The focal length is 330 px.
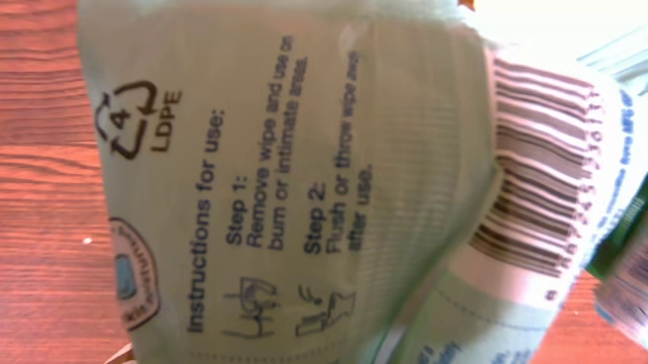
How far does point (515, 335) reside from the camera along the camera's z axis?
2.43 inches

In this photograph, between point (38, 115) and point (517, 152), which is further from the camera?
point (38, 115)

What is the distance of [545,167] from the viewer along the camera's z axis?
6.1cm

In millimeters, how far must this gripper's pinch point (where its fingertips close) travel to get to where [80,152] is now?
179

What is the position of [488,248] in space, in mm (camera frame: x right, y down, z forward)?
(31, 13, 63)

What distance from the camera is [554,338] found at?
9.37 inches

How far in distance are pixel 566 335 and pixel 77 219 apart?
0.343 metres

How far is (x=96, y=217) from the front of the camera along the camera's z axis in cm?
20.2

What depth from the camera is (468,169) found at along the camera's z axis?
0.203 ft

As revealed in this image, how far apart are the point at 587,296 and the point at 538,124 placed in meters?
0.238

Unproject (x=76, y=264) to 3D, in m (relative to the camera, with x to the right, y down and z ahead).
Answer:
(-0.161, 0.053, 0.211)

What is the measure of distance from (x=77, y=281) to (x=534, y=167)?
26.3cm

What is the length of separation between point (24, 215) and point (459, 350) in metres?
0.252

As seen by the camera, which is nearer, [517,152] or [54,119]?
[517,152]

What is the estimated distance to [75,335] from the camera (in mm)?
226

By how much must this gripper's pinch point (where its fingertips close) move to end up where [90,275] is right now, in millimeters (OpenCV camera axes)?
(-153, 27, 118)

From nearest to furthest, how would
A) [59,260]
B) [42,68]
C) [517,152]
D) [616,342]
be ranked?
[517,152] < [42,68] < [59,260] < [616,342]

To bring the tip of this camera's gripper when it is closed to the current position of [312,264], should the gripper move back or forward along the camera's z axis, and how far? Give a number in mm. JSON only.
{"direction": "back", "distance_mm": 35}

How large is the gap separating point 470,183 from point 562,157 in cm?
1.8

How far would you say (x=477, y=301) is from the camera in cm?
6.2

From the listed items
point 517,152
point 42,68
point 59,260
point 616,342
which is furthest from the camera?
point 616,342

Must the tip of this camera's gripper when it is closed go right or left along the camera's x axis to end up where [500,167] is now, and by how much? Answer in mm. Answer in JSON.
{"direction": "right", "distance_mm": 34}

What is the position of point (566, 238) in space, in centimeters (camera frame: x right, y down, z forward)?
(4.6, 1.1, 6.2)

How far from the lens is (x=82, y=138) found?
0.189 meters

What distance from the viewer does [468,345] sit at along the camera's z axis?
61mm
